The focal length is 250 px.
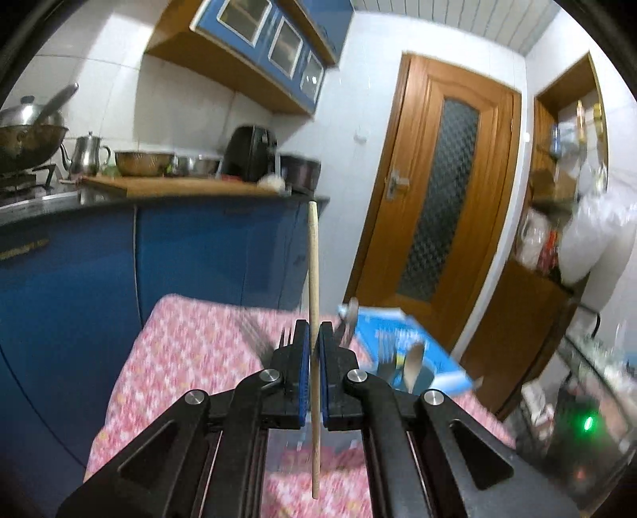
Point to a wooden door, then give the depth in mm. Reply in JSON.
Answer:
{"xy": [437, 191], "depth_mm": 1261}

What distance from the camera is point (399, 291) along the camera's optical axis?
1472mm

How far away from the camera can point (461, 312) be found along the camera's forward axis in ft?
4.60

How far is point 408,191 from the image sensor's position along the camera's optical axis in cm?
128.2

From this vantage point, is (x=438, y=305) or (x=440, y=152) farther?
(x=438, y=305)

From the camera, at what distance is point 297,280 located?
1539 mm

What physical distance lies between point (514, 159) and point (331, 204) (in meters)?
1.28

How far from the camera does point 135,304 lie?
1.483 feet

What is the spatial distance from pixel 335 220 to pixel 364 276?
403mm

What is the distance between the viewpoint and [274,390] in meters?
0.08

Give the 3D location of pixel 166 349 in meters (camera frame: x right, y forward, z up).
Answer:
(-0.231, 0.308, -0.127)

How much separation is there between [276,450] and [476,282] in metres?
1.56

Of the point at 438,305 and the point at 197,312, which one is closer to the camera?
the point at 197,312

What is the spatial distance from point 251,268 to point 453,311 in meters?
1.28

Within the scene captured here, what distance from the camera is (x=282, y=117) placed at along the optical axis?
1.48 metres

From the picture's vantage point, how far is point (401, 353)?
1.461 feet

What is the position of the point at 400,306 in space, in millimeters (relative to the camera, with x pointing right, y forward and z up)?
(533, 1497, -258)

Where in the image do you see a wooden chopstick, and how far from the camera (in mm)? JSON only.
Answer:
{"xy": [313, 279], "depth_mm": 132}

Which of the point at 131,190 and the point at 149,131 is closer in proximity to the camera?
the point at 131,190
